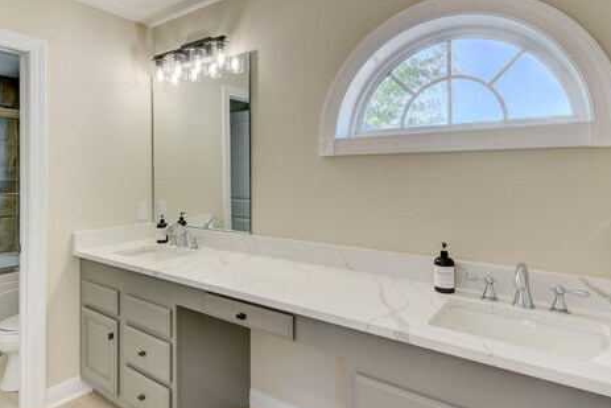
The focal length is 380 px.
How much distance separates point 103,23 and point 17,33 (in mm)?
549

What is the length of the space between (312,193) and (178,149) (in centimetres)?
112

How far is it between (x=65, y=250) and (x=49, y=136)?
0.69m

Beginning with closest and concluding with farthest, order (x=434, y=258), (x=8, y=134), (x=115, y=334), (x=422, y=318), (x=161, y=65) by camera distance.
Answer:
(x=422, y=318), (x=434, y=258), (x=115, y=334), (x=161, y=65), (x=8, y=134)

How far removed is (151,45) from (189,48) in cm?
57

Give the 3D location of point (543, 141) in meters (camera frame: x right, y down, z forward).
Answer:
(0.86, -0.23, 1.44)

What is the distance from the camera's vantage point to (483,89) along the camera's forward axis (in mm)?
1633

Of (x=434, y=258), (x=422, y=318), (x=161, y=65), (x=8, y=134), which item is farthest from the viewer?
(x=8, y=134)

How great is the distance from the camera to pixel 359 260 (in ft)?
6.04

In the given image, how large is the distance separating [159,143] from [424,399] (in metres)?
2.27

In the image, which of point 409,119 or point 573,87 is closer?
point 573,87

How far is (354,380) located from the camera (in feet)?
4.40

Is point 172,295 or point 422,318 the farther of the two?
point 172,295

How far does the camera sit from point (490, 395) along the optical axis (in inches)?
44.3

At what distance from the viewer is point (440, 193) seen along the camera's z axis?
5.44ft

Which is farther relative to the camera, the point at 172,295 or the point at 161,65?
the point at 161,65

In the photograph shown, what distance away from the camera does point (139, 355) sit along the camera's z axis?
1973mm

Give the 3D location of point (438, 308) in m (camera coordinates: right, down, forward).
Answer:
(0.46, 0.36, 1.41)

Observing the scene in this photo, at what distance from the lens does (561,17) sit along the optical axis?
4.53 feet

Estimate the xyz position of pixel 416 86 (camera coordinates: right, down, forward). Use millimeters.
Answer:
(514, -558, 1789)

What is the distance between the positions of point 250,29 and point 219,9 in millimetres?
308

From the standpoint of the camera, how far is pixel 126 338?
6.68 ft

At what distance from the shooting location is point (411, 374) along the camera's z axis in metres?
1.24
